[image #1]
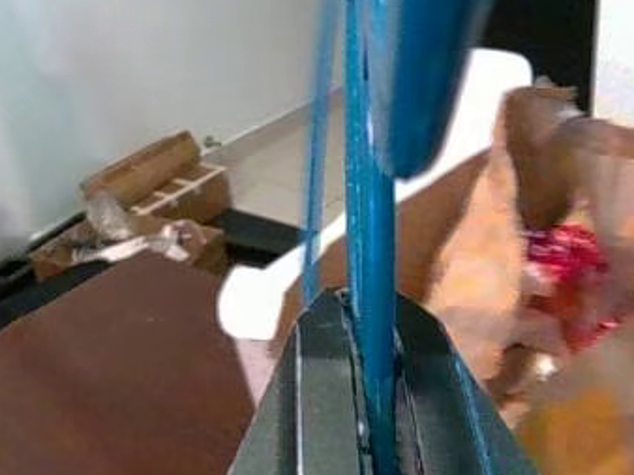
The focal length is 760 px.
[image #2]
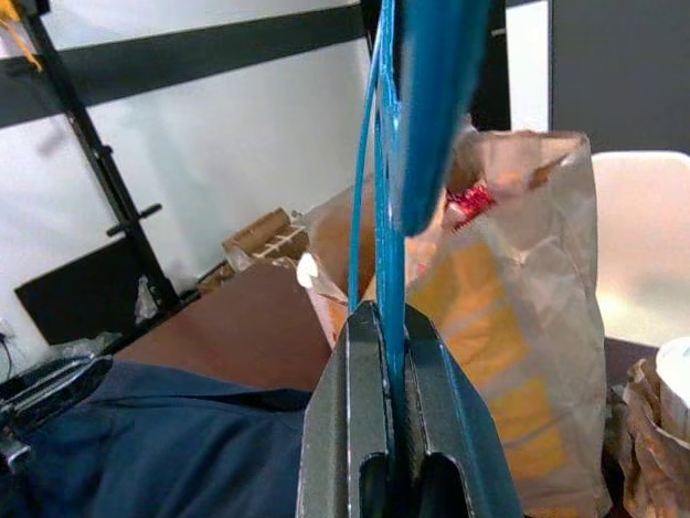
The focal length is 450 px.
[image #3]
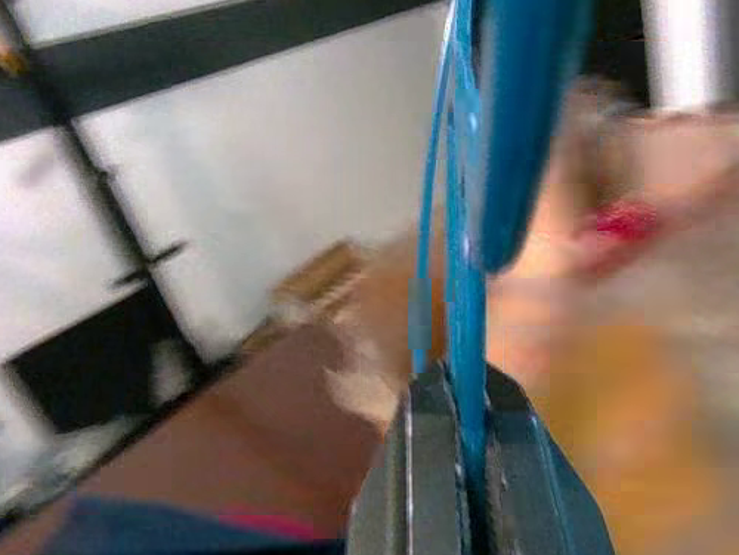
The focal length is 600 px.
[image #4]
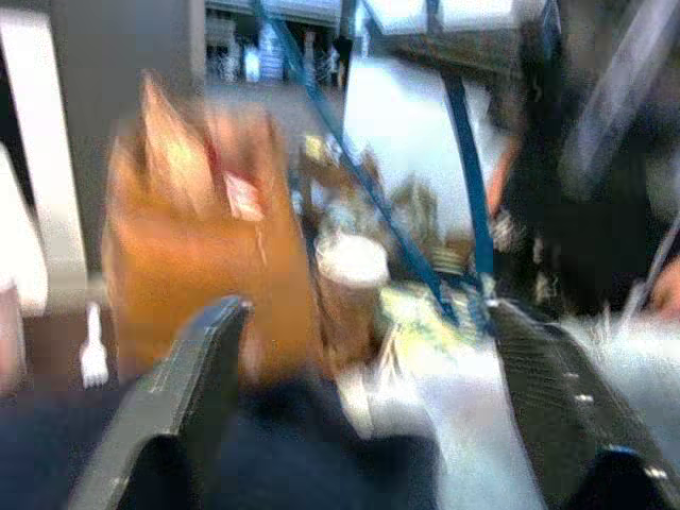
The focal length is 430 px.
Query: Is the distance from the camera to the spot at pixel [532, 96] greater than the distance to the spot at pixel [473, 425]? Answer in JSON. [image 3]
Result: {"estimate": false}
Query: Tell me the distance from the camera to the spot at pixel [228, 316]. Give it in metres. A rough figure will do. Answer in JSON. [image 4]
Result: {"estimate_m": 0.09}
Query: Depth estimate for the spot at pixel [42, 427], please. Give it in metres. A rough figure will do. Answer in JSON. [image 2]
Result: {"estimate_m": 0.32}
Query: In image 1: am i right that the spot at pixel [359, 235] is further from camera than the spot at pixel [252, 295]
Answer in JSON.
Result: {"estimate": false}
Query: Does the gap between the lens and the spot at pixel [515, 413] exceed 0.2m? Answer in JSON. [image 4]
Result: {"estimate": false}
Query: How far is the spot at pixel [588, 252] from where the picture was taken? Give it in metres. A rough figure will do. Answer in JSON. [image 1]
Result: {"estimate_m": 0.29}
